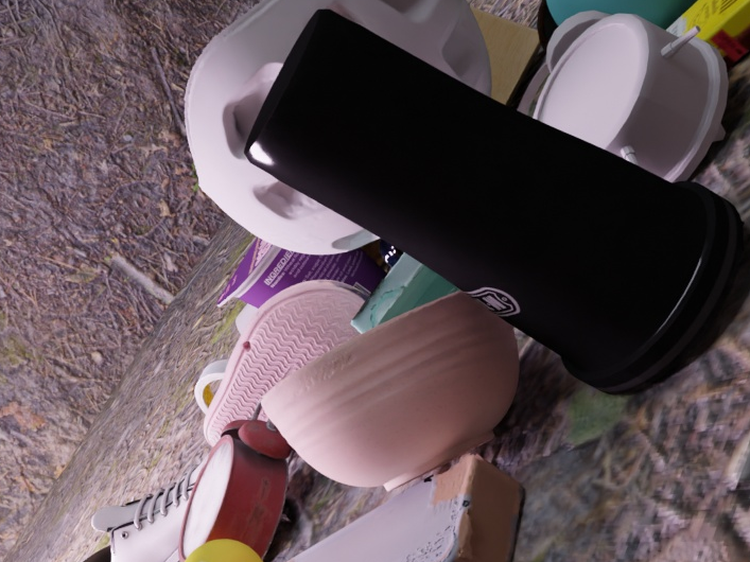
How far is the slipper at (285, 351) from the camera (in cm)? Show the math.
Opposite edges: (202, 427), (364, 296)
Actual span across the view ~ 17.9 cm
Span in the image = sqrt((364 - 202)**2 + (427 - 296)**2) = 208 px
Focal length ~ 970 px
Distance from the camera = focal length * actual span / span in the image = 970 * 17.9 / 208 = 83.5 cm
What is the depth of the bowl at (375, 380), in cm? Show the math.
Opposite edges: (290, 447), (515, 334)
Actual span across the view ~ 14.0 cm
Span in the image = sqrt((515 - 290)**2 + (447 - 334)**2) = 252 px
Distance from the camera = focal length * actual span / span in the image = 970 * 14.0 / 252 = 53.9 cm
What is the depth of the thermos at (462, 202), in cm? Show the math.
Opposite edges: (267, 92), (714, 315)
Actual span across the view ~ 22.9 cm
Span in the image = sqrt((714 - 267)**2 + (315 - 92)**2) = 500 px
Distance from the camera = focal length * actual span / span in the image = 970 * 22.9 / 500 = 44.4 cm
